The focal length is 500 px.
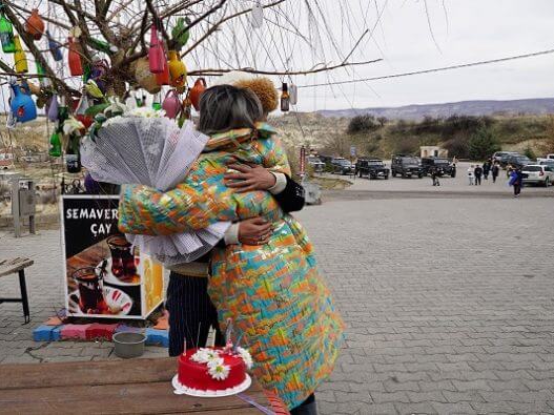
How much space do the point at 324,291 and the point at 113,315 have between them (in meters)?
2.45

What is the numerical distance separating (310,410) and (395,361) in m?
1.77

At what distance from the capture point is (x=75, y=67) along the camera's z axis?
320 cm

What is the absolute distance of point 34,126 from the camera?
10.6 ft

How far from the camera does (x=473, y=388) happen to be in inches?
135

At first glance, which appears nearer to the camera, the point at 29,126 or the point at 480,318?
the point at 29,126

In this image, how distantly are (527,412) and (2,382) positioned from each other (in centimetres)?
290

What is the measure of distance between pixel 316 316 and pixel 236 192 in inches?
25.2

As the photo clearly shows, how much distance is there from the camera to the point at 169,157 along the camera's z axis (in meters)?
1.89

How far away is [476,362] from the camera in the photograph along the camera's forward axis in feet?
12.7

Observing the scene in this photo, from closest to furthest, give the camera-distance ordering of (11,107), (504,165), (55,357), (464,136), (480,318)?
(11,107), (55,357), (480,318), (504,165), (464,136)

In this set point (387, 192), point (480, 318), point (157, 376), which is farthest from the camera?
point (387, 192)

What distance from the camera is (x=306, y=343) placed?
209cm

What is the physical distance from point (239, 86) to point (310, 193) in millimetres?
17422

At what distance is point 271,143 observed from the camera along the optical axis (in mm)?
2205

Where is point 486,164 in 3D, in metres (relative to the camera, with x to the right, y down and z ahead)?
(15.82, -3.28, 39.88)

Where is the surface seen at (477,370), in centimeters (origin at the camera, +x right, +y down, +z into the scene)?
(142, 116, 373)

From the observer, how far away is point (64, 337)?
407 cm

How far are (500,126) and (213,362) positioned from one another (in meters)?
83.2

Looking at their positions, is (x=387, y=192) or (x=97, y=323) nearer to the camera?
(x=97, y=323)

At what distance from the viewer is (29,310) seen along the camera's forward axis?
4.95 m

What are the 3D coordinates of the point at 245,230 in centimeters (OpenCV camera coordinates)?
(-13, 9, 200)
